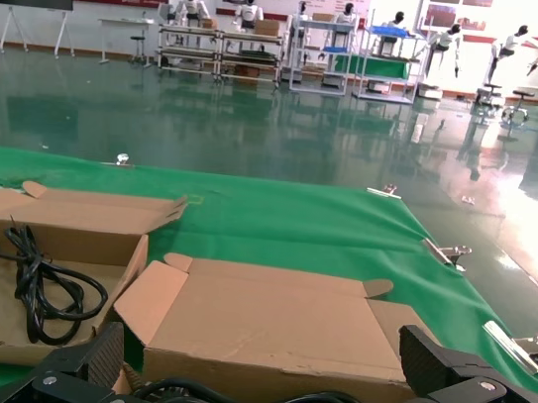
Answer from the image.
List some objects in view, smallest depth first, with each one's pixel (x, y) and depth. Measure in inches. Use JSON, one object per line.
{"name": "open cardboard box", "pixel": [254, 334], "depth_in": 14.9}
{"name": "metal binder clip", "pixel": [446, 255], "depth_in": 25.2}
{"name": "humanoid robot", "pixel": [442, 68], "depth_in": 256.0}
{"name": "metal rack", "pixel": [334, 83], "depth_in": 261.9}
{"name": "metal rack", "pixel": [272, 62], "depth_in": 264.4}
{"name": "white desk", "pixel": [142, 24], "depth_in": 271.0}
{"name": "metal rack", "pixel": [170, 57], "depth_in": 275.4}

